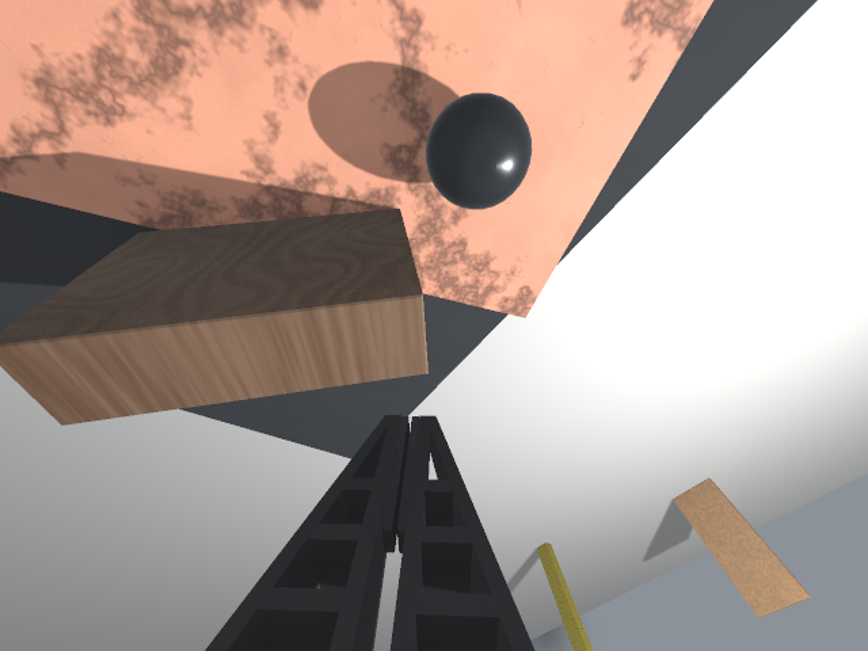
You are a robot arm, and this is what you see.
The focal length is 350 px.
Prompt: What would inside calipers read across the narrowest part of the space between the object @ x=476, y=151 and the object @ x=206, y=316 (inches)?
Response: 1.1 inches

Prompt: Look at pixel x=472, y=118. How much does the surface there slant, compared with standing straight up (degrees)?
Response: 41°

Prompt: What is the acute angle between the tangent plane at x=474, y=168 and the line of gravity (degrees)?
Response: 71°

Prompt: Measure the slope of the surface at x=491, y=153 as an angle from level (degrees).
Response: 10°

